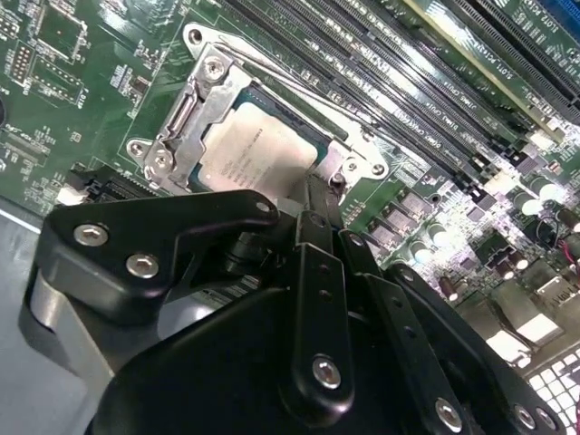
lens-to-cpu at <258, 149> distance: 0.15m
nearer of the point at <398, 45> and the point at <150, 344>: the point at <150, 344>
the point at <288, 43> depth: 0.14m
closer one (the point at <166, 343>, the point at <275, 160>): the point at <166, 343>
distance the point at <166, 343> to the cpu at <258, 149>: 0.10m
